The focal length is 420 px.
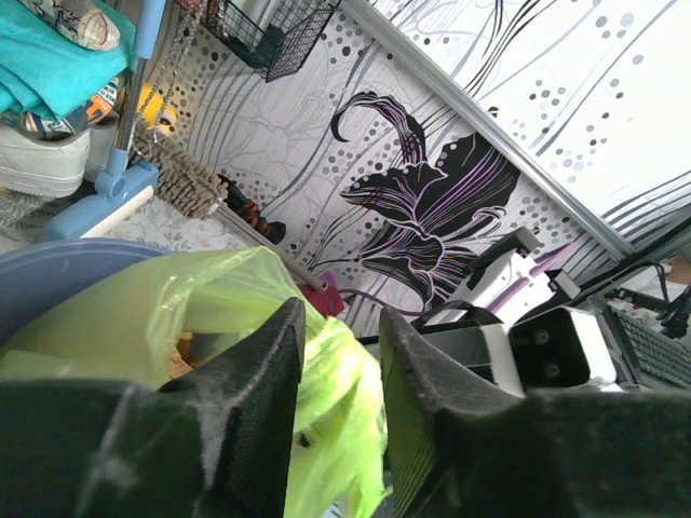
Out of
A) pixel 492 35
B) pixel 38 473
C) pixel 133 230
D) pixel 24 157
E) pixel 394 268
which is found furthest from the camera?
pixel 394 268

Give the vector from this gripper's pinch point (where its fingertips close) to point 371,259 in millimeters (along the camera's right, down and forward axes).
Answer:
(61, -30, 786)

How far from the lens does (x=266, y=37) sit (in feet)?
2.196

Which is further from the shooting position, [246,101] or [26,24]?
[246,101]

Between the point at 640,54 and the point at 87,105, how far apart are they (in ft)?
2.484

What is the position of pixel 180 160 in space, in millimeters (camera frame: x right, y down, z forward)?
(-312, -202, 793)

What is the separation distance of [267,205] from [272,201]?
0.065ft

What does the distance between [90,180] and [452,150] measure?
2.020 ft

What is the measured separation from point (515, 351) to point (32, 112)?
1.733ft

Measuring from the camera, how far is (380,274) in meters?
0.949

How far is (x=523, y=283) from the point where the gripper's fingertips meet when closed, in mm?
324

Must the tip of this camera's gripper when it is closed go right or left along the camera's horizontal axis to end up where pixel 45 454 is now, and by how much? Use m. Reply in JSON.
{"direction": "left", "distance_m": 0.021}

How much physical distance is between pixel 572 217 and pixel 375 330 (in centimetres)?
45.4

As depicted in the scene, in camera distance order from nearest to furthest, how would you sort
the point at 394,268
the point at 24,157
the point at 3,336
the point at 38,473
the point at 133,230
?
the point at 38,473 → the point at 3,336 → the point at 24,157 → the point at 133,230 → the point at 394,268

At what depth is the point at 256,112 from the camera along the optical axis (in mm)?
846

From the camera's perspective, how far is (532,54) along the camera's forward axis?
64.6 centimetres

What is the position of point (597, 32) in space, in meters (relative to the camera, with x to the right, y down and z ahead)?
(0.371, -0.343, 0.608)

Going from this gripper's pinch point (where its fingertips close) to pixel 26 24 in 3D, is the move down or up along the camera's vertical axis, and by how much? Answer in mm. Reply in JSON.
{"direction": "up", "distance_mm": 274}

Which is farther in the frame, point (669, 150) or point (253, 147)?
point (253, 147)

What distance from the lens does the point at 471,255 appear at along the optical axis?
854 millimetres

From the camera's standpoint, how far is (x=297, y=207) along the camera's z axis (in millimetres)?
930

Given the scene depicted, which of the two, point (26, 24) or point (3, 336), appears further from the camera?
point (26, 24)

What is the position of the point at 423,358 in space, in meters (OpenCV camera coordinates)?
(0.018, 0.021, 0.094)

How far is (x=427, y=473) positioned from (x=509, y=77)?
2.411 ft

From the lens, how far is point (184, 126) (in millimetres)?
917

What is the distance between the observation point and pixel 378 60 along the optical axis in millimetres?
723

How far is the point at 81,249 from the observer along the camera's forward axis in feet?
1.054
